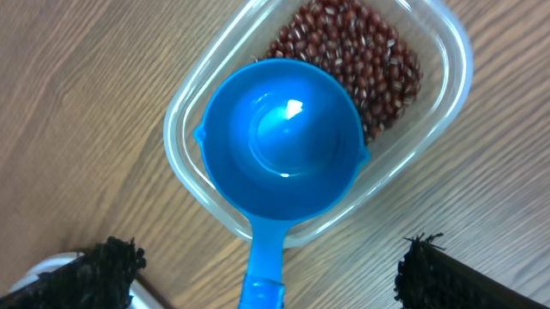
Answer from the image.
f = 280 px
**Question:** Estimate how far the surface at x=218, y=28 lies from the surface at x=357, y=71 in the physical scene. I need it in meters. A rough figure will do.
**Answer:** 0.11 meters.

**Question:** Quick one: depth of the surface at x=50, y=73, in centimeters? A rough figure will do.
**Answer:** 25 centimeters.

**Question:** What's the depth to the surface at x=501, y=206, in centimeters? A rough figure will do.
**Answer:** 21 centimeters.

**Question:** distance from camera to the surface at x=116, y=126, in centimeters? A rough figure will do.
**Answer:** 25 centimeters.

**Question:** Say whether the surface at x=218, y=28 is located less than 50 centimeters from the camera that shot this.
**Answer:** Yes.

